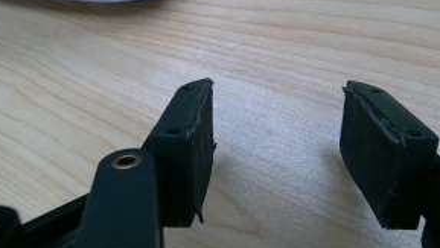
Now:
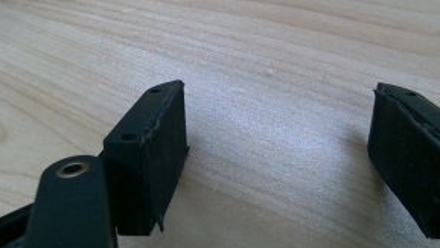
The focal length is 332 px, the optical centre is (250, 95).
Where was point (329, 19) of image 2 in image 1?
[431, 52]
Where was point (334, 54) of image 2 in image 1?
out of view
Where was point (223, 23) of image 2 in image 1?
[325, 57]
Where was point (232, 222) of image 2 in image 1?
out of view
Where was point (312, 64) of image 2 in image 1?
[422, 99]
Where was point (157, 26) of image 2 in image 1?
[262, 61]
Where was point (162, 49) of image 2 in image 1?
[270, 83]
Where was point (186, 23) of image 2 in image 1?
[290, 58]
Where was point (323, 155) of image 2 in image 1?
out of view
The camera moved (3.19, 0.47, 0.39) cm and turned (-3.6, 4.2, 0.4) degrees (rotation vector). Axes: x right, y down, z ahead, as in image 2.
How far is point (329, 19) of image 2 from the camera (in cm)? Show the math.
Match in image 1: (431, 52)
Lens distortion: small
Corrected for the turn = (431, 52) rotated by (3.6, -4.2, -0.4) degrees = (402, 31)
Shift in x = 402 - 329 = 73 px
Pixels from centre = 402 - 250 = 152 px
Depth = (focal length × move right - pixels from centre × move ahead) / shift = (332 × 3.19 - 152 × 0.39) / 73 = (1059.08 - 59.28) / 73 = 999.8 / 73 = 13.7 cm
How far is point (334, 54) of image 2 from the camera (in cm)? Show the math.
Match in image 1: out of view, so can't triangulate
Depth by eye ≈ 12.6 cm
